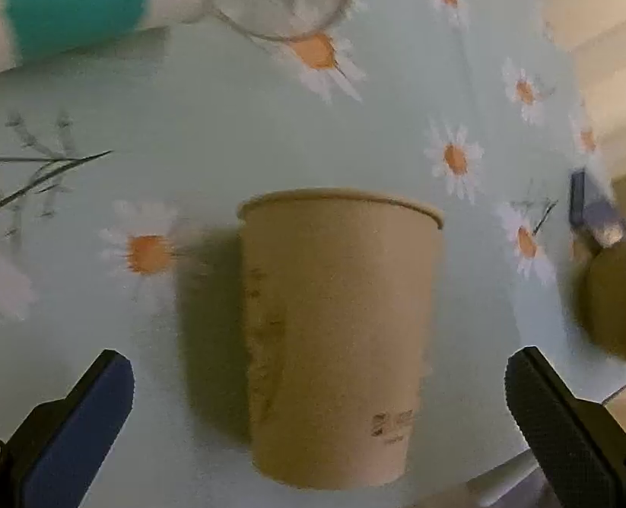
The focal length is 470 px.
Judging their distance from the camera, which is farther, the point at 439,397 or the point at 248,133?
the point at 439,397

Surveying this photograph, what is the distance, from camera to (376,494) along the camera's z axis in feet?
0.609

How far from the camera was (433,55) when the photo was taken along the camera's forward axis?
0.277m

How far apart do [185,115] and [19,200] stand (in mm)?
74

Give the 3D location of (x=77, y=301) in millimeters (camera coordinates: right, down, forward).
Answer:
(-78, 17, 143)

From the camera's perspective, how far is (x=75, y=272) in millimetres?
144

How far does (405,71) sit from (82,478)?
10.01 inches

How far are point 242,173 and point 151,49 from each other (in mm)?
66

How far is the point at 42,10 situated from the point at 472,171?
0.784ft

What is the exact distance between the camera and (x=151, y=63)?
6.84 inches

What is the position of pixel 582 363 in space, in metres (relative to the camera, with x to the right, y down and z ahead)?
(0.194, 0.083, 0.295)

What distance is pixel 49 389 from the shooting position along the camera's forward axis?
0.131m

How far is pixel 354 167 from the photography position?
0.718ft

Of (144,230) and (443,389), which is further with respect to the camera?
(443,389)

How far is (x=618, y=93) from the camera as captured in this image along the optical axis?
749mm

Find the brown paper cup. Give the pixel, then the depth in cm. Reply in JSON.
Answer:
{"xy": [341, 332], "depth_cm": 12.8}

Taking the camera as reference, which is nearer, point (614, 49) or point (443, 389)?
point (443, 389)

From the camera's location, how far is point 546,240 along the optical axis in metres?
0.298
